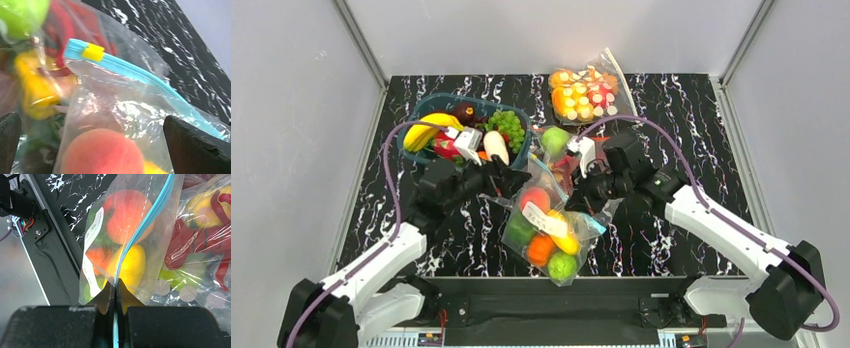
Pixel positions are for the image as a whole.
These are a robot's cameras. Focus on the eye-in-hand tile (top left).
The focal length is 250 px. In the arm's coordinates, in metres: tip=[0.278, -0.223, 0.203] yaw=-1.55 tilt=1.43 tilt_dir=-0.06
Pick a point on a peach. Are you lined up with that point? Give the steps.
Peach: pixel (100, 169)
Going straight down, the gripper lands at: (24, 168)
Offset right in the picture: about 0.045 m
Offset up in the picture: about -0.009 m
Picture right, in the arm's axes = (cos(yaw), sin(yaw)) = (cos(-1.55), sin(-1.55)) = (0.021, -1.000)
Picture up, in the arm's axes = (-sin(yaw), cos(yaw)) = (1.000, 0.021)
Move = offset right * picture right + offset up * picture up = 0.045 * (0.021, -1.000) + (-0.009) * (1.000, 0.021) = (-0.008, -0.045) m
Target = tip + move = (0.278, -0.223) + (-0.008, -0.045) = (0.270, -0.268) m
Length of the move = sqrt((-0.008)^2 + (-0.045)^2) = 0.046 m
Lined up (within 0.02 m)? 0.046 >= 0.02, so no
